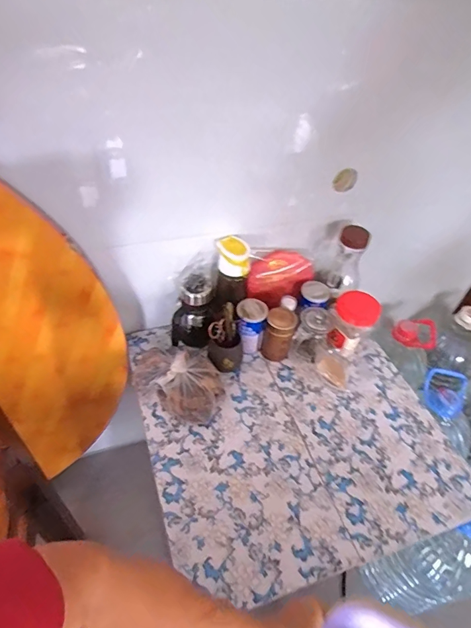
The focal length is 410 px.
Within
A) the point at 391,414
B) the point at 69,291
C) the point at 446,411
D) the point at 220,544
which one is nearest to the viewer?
the point at 220,544

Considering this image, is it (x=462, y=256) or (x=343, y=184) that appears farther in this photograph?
(x=462, y=256)

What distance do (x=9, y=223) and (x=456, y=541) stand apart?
3.413 feet

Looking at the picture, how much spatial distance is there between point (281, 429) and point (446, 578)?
0.467m

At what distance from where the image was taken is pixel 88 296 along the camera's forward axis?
78.9 cm

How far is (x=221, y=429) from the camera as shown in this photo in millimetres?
820

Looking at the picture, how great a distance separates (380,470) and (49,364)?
71.2cm

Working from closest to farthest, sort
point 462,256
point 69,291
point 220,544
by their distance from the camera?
point 220,544, point 69,291, point 462,256

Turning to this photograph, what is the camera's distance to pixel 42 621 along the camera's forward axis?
0.817 ft

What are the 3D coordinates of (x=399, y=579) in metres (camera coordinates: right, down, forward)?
(0.410, 0.665, 1.016)

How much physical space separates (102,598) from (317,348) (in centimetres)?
69.1

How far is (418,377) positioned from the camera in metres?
1.179

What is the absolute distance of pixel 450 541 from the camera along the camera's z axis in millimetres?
839

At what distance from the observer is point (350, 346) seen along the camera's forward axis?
92.5cm

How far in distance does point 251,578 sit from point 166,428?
0.304m

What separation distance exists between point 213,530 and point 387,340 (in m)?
0.752

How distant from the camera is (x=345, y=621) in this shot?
43.6 cm

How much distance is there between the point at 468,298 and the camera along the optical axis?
1343mm

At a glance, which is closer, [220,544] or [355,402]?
[220,544]

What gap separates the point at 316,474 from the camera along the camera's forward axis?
76.8cm

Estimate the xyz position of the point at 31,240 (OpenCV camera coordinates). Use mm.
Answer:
(-344, -123, 684)

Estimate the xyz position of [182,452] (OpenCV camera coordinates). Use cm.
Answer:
(-10.3, 26.9, 78.6)

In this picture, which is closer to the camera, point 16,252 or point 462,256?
point 16,252
